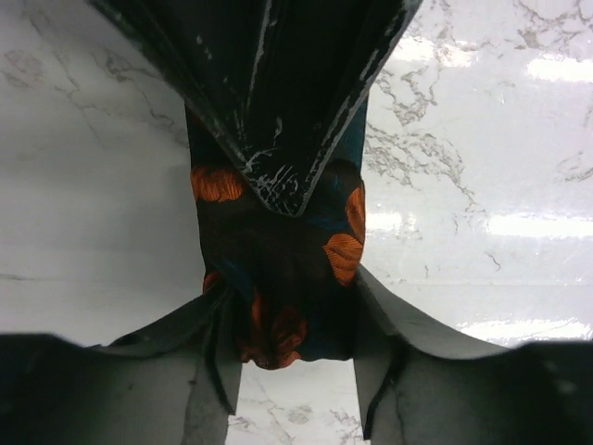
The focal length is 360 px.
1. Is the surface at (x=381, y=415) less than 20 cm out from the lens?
yes
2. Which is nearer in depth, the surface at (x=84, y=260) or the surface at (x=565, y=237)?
the surface at (x=84, y=260)
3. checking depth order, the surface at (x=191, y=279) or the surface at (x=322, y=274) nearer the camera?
the surface at (x=322, y=274)
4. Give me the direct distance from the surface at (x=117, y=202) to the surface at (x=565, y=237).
21.1 cm
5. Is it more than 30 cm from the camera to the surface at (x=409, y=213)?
no
